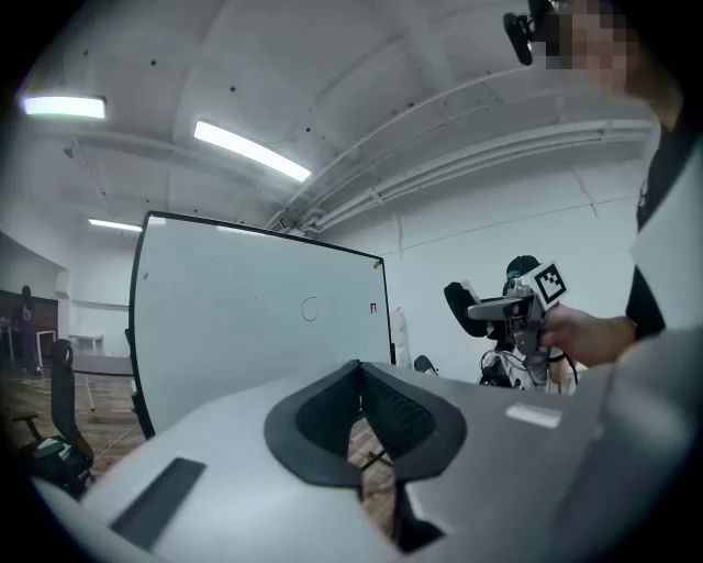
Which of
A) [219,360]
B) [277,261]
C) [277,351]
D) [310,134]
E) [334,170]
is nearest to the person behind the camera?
[219,360]

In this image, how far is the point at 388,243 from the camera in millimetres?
2486

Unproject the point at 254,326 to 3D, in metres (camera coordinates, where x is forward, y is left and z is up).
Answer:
(0.536, 0.360, -0.166)

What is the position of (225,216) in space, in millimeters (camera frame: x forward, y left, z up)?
(3269, 3090, 1547)

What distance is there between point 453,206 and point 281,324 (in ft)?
7.51

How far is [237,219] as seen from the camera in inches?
137.80

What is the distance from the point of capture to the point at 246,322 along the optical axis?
20.42 inches

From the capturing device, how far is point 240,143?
3.650 ft

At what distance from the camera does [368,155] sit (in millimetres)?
2222

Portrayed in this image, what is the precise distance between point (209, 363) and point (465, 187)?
2748mm

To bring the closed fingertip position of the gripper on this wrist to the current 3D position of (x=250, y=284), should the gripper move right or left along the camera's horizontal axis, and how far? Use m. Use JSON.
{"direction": "left", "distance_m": 0.388}

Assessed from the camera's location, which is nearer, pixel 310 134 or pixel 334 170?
pixel 310 134

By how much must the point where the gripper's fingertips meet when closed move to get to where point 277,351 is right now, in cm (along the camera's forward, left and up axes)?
(46.2, 30.0, -21.8)

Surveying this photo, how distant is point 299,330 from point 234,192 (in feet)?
11.49

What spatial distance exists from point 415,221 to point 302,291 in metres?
2.07

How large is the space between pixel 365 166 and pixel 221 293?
2417 millimetres

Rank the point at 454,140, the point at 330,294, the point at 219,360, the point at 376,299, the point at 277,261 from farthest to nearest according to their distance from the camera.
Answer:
the point at 454,140
the point at 376,299
the point at 330,294
the point at 277,261
the point at 219,360

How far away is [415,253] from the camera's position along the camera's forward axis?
85.47 inches

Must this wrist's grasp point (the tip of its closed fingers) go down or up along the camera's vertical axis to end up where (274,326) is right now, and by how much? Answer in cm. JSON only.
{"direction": "down", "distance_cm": 12.2}

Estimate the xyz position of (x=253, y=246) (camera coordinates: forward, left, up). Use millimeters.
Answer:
(580, 391, 129)

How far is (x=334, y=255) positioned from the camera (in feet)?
2.80

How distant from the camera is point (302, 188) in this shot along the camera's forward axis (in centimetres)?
211.8

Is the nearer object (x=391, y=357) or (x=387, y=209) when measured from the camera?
(x=391, y=357)

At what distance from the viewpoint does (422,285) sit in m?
2.06

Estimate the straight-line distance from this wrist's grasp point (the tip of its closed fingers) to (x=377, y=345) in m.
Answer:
0.92

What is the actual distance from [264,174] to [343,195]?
146.1cm

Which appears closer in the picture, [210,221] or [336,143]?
[210,221]
